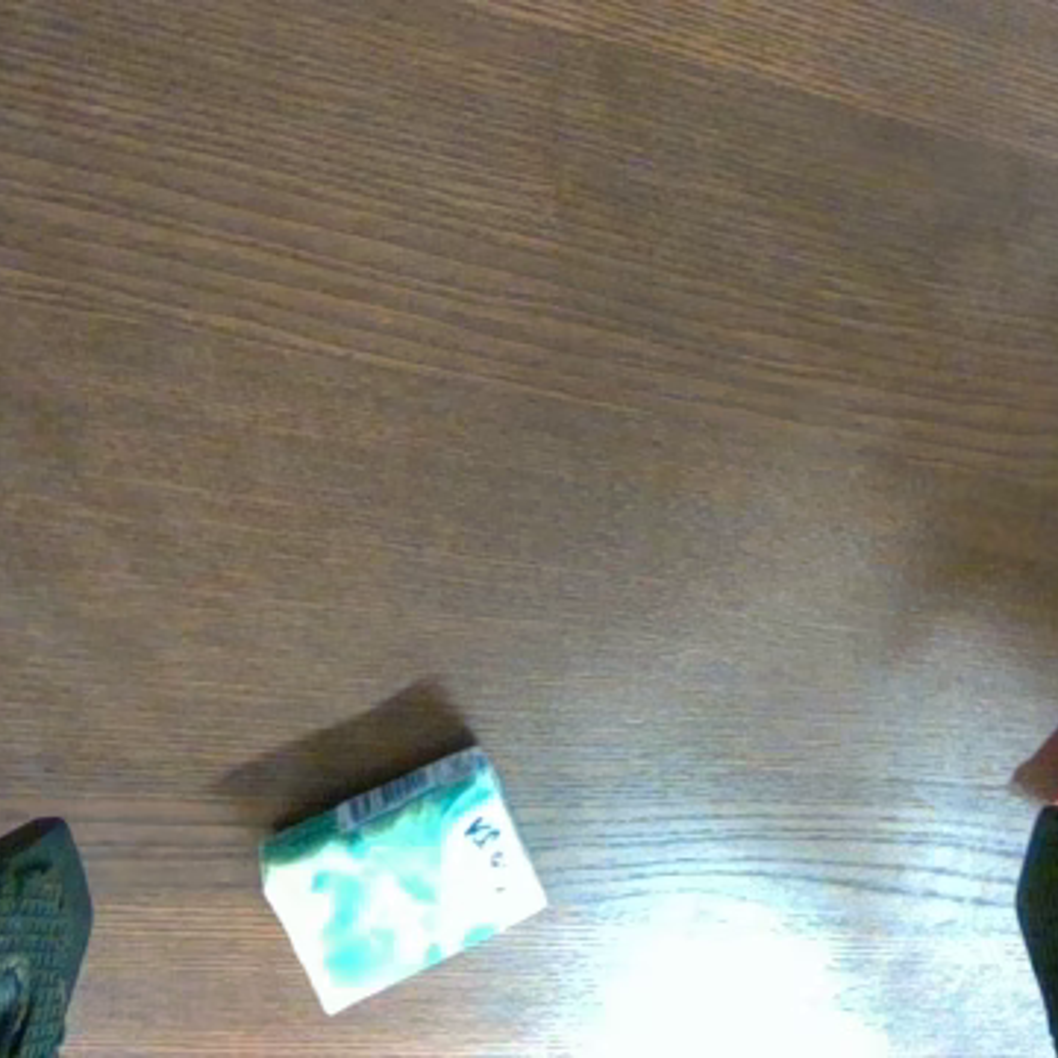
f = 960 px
What's the minimum gripper opening that fits around the green tissue pack seen at x=398, y=871?
A. 11.8 centimeters
B. 7.2 centimeters
-> B
Find the depth of the green tissue pack seen at x=398, y=871.
A. 16.4 centimeters
B. 48.4 centimeters
C. 28.2 centimeters
-> C
